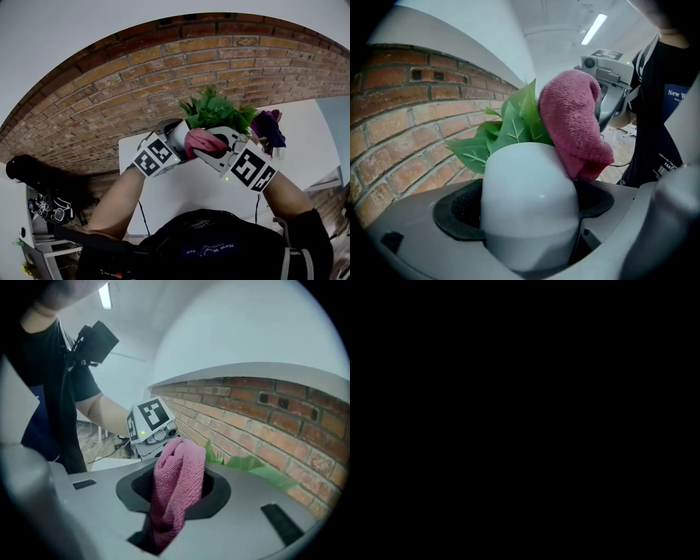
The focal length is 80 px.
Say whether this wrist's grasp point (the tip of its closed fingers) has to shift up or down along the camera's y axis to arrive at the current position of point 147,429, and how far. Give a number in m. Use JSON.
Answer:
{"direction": "up", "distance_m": 0.035}

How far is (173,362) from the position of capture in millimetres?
668

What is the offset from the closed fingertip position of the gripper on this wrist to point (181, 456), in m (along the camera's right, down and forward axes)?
(0.014, -0.015, -0.026)

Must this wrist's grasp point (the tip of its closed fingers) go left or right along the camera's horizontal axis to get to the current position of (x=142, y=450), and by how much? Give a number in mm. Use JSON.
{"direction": "left", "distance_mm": 51}

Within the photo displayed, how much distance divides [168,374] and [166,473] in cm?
80.8

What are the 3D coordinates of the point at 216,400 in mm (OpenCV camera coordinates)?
(226, -101, 405)

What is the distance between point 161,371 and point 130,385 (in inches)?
61.60

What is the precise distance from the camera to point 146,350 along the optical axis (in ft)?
6.324

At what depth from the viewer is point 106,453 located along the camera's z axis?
5.148 feet

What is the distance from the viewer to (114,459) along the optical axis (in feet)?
1.672

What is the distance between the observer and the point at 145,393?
7.544 feet

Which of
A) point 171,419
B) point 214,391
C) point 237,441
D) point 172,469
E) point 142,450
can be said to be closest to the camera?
point 172,469

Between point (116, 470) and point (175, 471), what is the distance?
56mm

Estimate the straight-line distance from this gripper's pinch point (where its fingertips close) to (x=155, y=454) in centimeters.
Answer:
5.4

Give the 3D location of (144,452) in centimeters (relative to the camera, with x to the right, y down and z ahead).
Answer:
(-5.5, 6.2, 14.2)

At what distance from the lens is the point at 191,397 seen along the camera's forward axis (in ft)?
1.994

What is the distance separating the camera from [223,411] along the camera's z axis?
1.185 feet

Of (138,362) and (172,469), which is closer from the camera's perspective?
(172,469)

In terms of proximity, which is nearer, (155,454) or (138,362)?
(155,454)

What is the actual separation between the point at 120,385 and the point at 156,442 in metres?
2.590

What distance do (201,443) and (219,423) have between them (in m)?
0.156

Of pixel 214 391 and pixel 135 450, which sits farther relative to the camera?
pixel 214 391

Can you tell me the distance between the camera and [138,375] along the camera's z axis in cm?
211.1

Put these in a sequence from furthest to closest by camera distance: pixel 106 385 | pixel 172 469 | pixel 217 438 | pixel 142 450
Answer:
pixel 106 385, pixel 217 438, pixel 142 450, pixel 172 469

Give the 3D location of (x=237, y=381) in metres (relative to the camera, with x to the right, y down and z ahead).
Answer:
(0.290, -0.174, 0.308)

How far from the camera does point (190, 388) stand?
24.78 inches

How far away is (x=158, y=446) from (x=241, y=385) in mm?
408
